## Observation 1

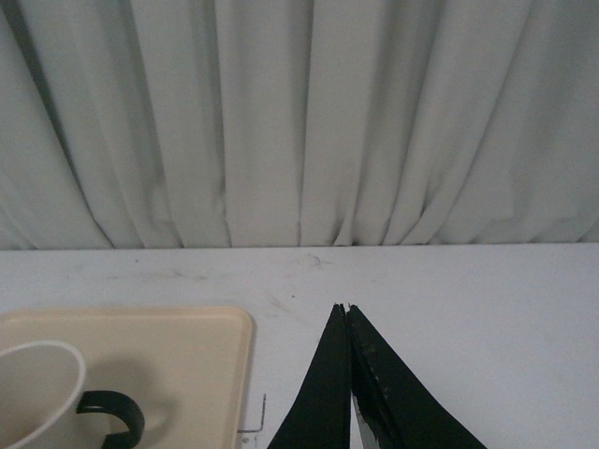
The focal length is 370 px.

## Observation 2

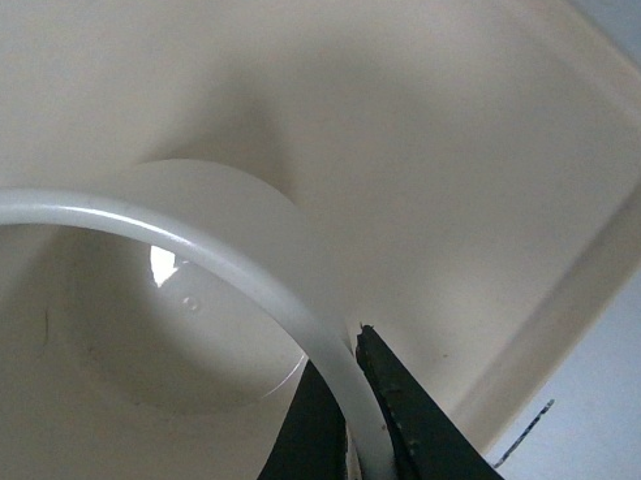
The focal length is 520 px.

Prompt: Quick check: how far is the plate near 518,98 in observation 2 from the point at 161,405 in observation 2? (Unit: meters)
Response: about 0.158 m

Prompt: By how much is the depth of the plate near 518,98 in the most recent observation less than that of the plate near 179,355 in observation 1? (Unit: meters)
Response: 0.210 m

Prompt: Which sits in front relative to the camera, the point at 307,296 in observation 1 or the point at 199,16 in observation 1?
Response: the point at 199,16 in observation 1

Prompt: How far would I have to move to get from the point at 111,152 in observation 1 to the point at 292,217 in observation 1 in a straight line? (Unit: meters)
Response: about 0.241 m

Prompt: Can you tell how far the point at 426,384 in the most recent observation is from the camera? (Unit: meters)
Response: about 0.197 m

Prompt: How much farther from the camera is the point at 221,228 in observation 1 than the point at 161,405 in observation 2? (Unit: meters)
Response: 0.377 m

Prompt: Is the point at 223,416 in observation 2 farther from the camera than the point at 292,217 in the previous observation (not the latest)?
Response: no

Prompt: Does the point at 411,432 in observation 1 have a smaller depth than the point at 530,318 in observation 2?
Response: yes

